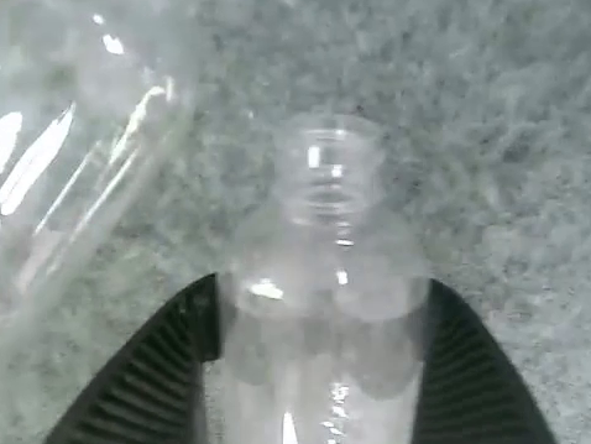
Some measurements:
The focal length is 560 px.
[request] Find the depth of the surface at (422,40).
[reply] 107 millimetres
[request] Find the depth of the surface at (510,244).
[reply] 124 millimetres
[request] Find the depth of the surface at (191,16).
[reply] 109 millimetres
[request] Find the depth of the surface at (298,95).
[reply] 114 millimetres
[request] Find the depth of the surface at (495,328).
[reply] 133 millimetres
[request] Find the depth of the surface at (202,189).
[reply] 124 millimetres
